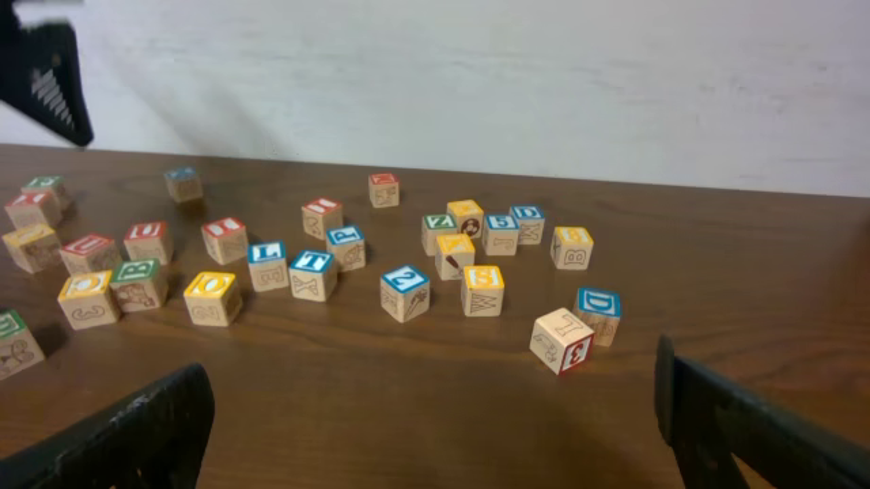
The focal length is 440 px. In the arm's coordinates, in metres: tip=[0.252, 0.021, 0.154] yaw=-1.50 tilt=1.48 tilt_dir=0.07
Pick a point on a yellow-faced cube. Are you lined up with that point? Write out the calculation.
Yellow-faced cube: pixel (572, 243)
Spot straight below the gripper: below the image
Error right in the image: about 0.130 m
Error up in the image: about 0.289 m
Image right, in the arm's axes = (cos(yaw), sin(yaw)) = (cos(-1.50), sin(-1.50)) = (0.071, -0.997)
Image up, in the arm's axes = (-sin(yaw), cos(yaw)) = (0.997, 0.071)
Move = error right * image right + error up * image up = 0.130 * (0.071, -0.997) + 0.289 * (0.997, 0.071) = (0.297, -0.109) m
Target = tip + move = (0.252, 0.021) + (0.297, -0.109) = (0.549, -0.088) m
Distance to move = sqrt(0.297^2 + (-0.109)^2) = 0.316 m
Lined up (within 0.02 m)? 0.316 >= 0.02, so no
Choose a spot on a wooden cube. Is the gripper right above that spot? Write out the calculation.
Wooden cube: pixel (560, 345)
Spot straight below the gripper: below the image
Error right in the image: about 0.089 m
Error up in the image: about 0.163 m
Image right, in the arm's axes = (cos(yaw), sin(yaw)) = (cos(-1.50), sin(-1.50)) = (0.071, -0.997)
Image up, in the arm's axes = (-sin(yaw), cos(yaw)) = (0.997, 0.071)
Move = error right * image right + error up * image up = 0.089 * (0.071, -0.997) + 0.163 * (0.997, 0.071) = (0.169, -0.077) m
Target = tip + move = (0.252, 0.021) + (0.169, -0.077) = (0.421, -0.056) m
Distance to move = sqrt(0.169^2 + (-0.077)^2) = 0.186 m
Lined up (within 0.02 m)? 0.186 >= 0.02, so no
